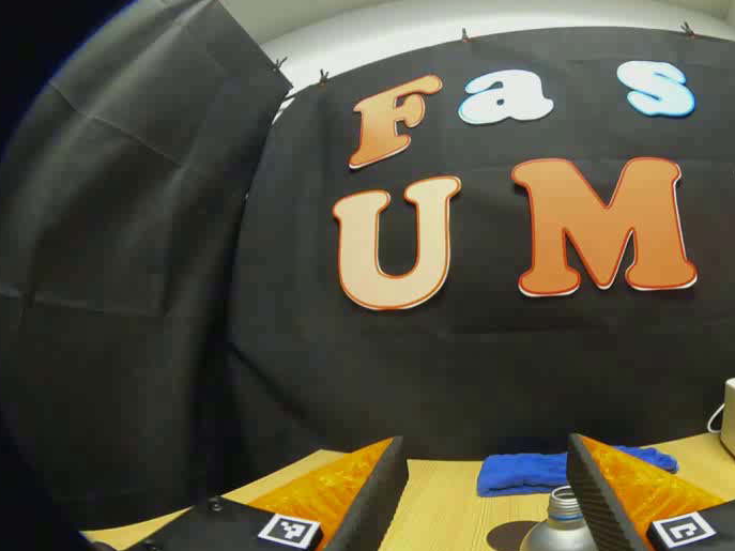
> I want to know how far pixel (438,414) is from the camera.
62.4 cm
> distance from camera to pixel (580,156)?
54.9 cm
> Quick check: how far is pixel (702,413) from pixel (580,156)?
66.7 cm
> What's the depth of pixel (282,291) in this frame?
83.7 cm
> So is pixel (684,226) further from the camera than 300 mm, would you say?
yes
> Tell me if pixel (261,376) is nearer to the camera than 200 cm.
yes
